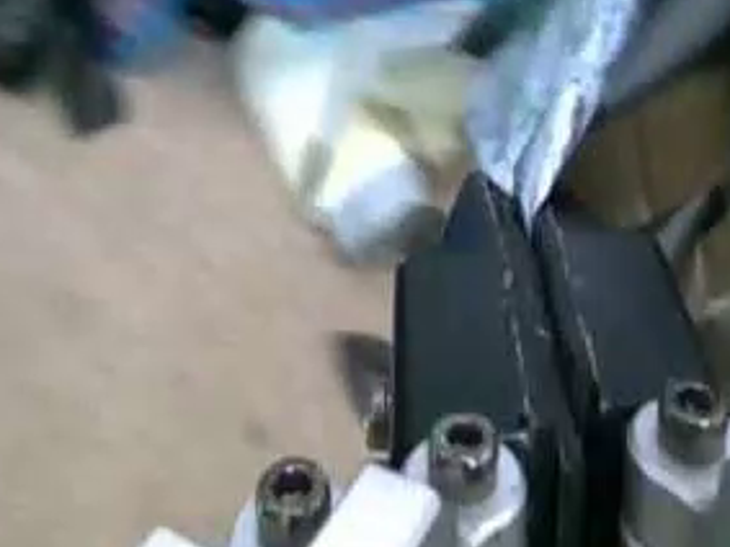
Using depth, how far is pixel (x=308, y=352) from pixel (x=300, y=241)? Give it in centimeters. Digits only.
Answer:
7.3
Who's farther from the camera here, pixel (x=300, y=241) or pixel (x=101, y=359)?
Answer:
pixel (x=300, y=241)
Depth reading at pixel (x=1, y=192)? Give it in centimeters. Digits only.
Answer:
48.2
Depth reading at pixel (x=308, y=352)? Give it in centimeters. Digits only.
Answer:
51.8
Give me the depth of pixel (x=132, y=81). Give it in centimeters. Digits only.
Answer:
58.0
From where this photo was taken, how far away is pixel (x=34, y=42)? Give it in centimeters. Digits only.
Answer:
52.9
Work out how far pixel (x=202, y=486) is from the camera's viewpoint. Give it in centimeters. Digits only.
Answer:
43.8
